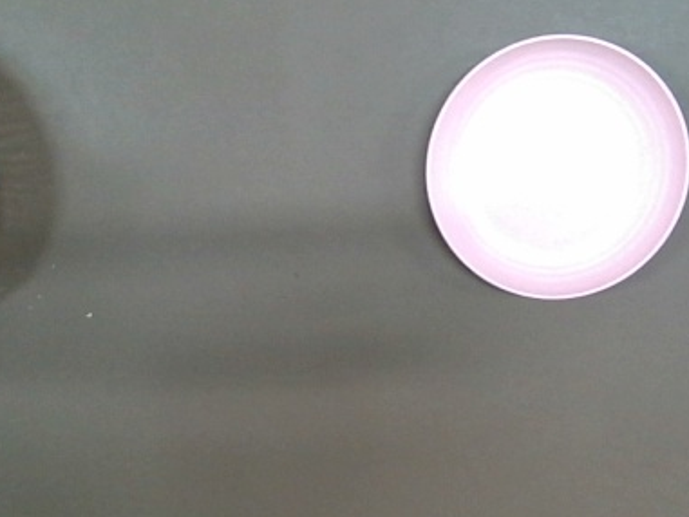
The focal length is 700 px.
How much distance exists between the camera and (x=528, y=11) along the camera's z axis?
520mm

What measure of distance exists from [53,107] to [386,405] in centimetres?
36.9

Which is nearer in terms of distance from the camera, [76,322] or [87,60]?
[87,60]

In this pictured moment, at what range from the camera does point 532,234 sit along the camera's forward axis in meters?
0.541

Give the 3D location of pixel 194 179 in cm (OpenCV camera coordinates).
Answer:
(-12.1, -6.3, 59.4)

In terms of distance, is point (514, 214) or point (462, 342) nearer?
point (514, 214)

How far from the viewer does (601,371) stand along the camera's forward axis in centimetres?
55.8

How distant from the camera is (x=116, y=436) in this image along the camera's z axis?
65.4 cm

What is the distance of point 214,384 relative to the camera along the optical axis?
625mm

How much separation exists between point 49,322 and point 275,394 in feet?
0.692

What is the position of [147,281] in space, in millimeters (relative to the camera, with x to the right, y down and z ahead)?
(-167, 21, 618)

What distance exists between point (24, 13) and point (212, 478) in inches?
16.49

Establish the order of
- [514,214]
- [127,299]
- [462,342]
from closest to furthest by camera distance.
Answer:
[514,214] → [462,342] → [127,299]

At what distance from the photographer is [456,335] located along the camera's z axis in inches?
22.67

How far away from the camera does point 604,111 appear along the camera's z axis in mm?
515

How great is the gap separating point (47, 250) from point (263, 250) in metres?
0.191

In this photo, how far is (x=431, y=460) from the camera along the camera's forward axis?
60.1cm
